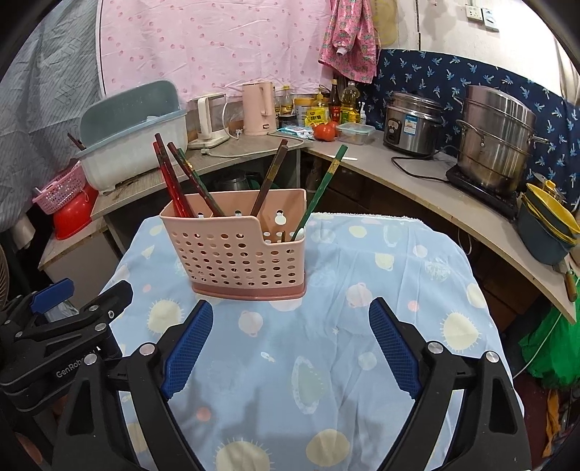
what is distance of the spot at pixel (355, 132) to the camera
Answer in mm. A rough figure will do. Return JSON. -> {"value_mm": 822}
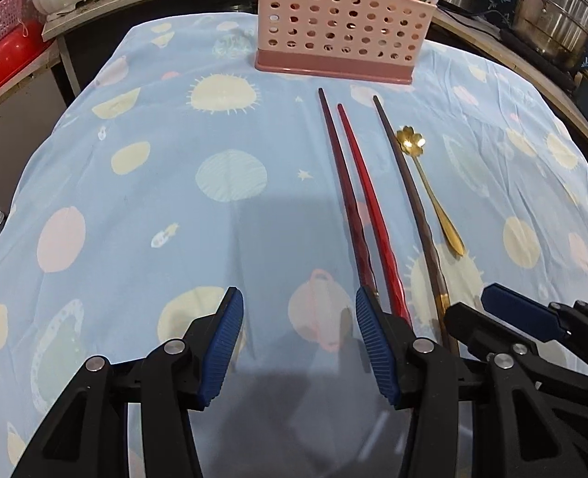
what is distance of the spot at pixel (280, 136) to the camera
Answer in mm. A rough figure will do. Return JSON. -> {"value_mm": 209}
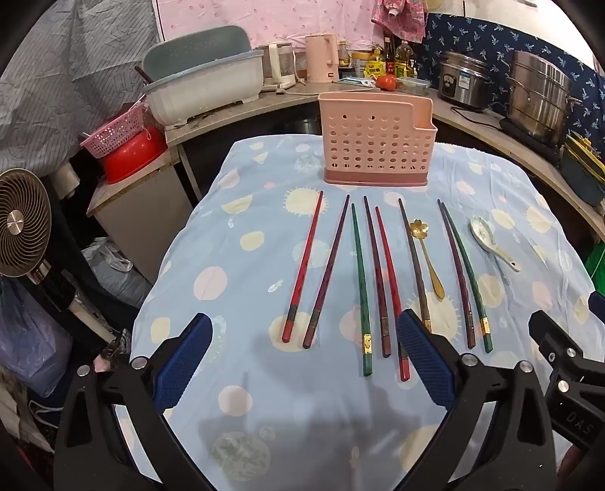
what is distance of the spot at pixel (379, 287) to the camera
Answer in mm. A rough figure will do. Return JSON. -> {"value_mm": 241}
